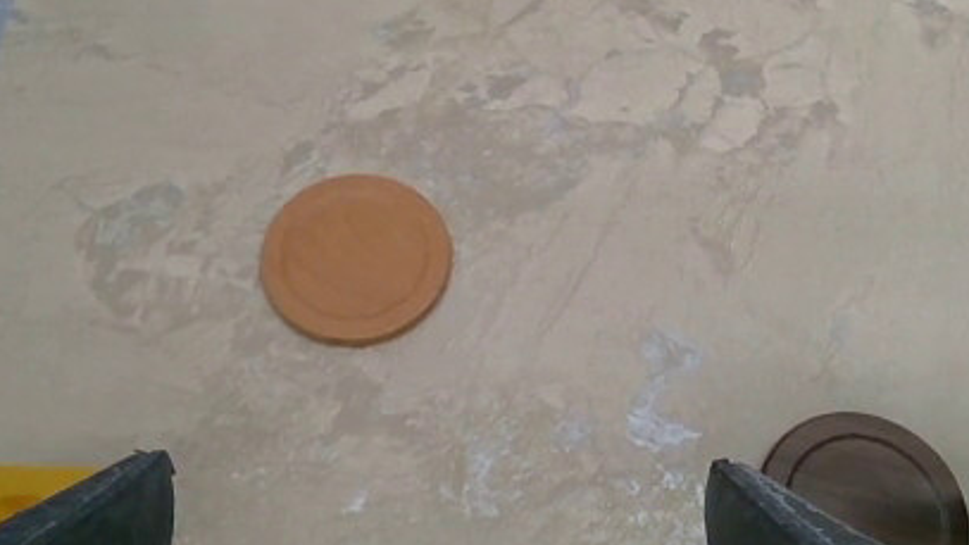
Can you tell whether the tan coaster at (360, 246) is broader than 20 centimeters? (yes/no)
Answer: no
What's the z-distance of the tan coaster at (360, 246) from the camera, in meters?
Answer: 0.44 meters
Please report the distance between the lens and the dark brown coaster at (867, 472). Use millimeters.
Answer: 399 millimeters
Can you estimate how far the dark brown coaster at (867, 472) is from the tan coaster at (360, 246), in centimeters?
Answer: 25 centimeters
